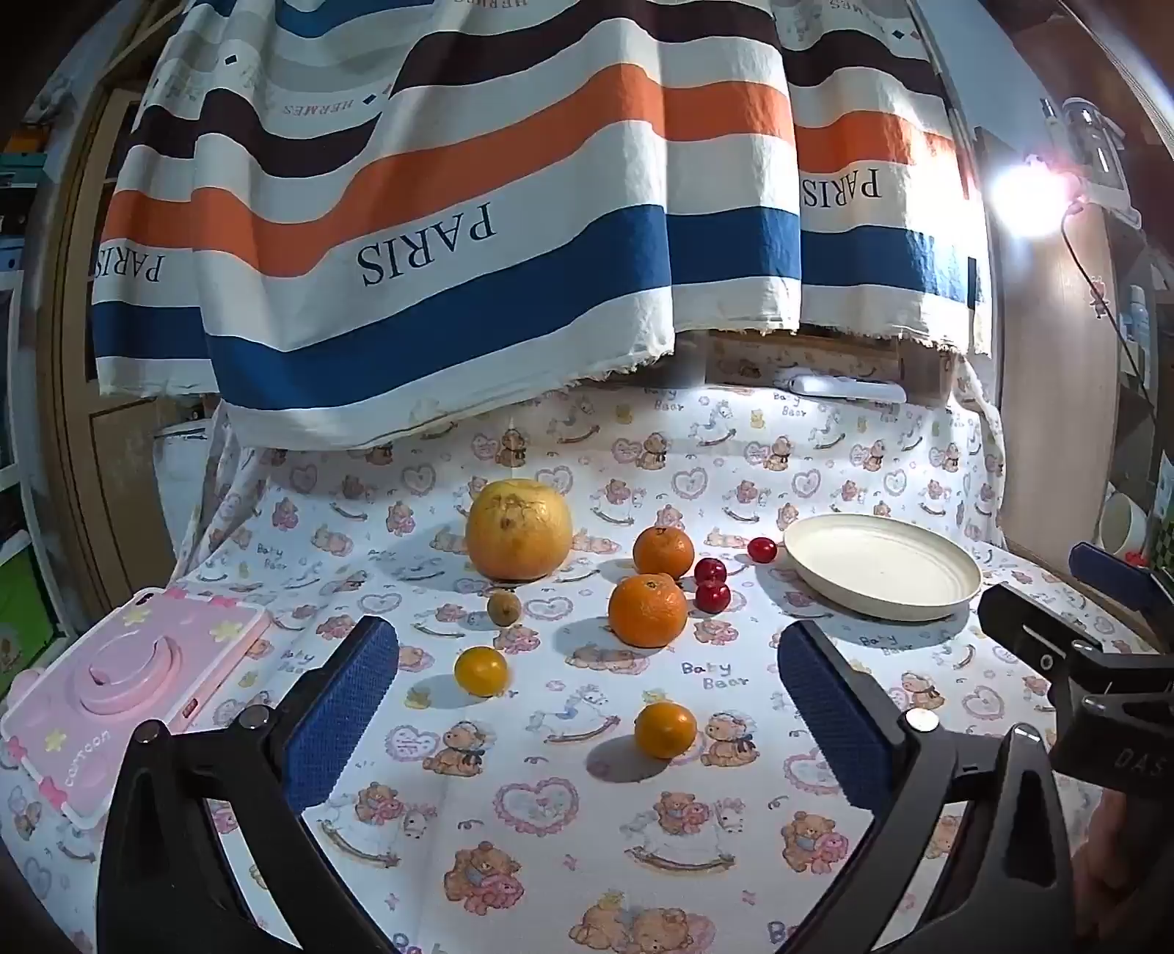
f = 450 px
the cream ceramic plate/the bear-print cloth closer to camera = The bear-print cloth.
the large yellow grapefruit range from camera = 332 mm.
the small round orange fruit at (646, 607) depth value = 262 mm.
true width of the large yellow grapefruit = 83 mm.
